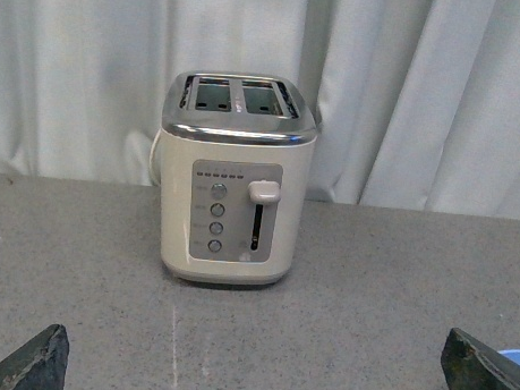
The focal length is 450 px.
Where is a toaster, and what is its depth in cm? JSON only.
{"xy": [236, 138], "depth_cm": 41.0}
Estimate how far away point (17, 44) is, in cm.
63.4
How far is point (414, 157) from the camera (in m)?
0.655
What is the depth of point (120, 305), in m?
0.480
